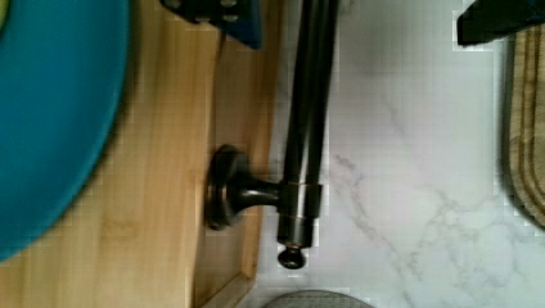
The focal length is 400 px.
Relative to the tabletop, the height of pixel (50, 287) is 0.13 m.
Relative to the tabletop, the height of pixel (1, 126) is 0.14 m.
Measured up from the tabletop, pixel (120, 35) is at 0.15 m.
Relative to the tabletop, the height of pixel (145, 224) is 0.13 m.
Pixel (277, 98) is 0.00 m above the tabletop.
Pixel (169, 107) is 0.13 m above the tabletop.
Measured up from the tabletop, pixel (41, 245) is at 0.13 m.
